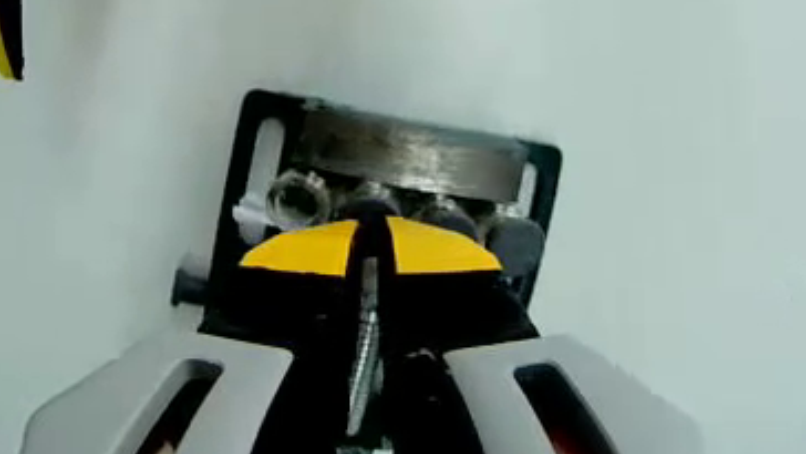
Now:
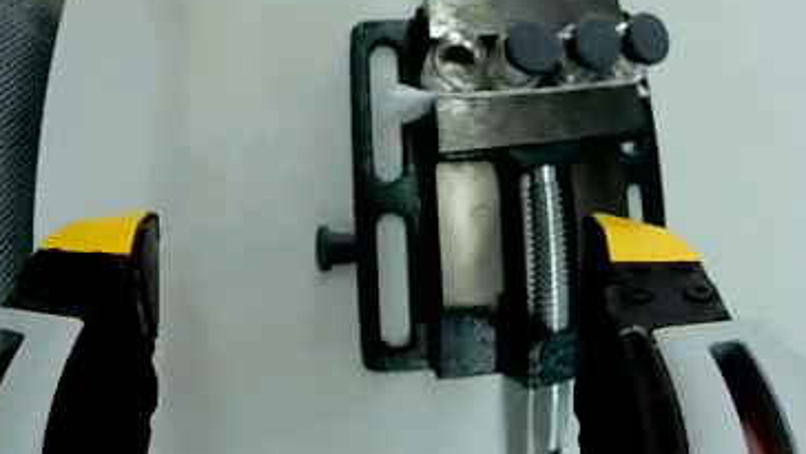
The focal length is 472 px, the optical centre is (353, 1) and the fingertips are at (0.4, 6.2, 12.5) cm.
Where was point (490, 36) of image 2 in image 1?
[353, 179]
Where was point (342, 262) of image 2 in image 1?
[191, 302]
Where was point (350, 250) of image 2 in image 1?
[200, 295]
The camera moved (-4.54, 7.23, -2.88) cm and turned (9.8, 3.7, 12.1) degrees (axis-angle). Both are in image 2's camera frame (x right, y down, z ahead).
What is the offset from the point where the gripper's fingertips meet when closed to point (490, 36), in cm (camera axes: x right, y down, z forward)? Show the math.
In image 1: (353, 179)
Lens distortion: small
Corrected for the turn = (353, 179) rotated by (-9.8, -3.7, -12.1) degrees = (371, 277)
Disparity in y = 277 - 36 = 241 px
Pixels from centre = 277 - 1 = 276 px
Depth = (focal length * move down - pixels from centre * move ahead) / disparity = (472 * 7.23 - 276 * (-2.88)) / 241 = (3412.56 - (-794.88)) / 241 = 4207.44 / 241 = 17.5 cm
Right of the camera ≈ 5.2 cm
Down from the camera ≈ 1.3 cm
From the fingertips = (right, down, depth) - fingertips = (5.2, 1.3, 17.5) - (0.4, 6.2, 12.5) = (4.8, -4.9, 5.0) cm
If I closed now, would that point be between the fingertips? no
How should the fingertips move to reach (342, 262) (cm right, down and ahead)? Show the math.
In image 1: (191, 302)
Lens distortion: too large to triangulate
Depth ≈ 16.8 cm
Right of the camera ≈ -0.5 cm
Down from the camera ≈ 10.4 cm
From the fingertips = (right, down, depth) - fingertips = (-0.5, 10.4, 16.8) - (0.4, 6.2, 12.5) = (-0.9, 4.2, 4.3) cm
If I closed now, would that point be between the fingertips? no
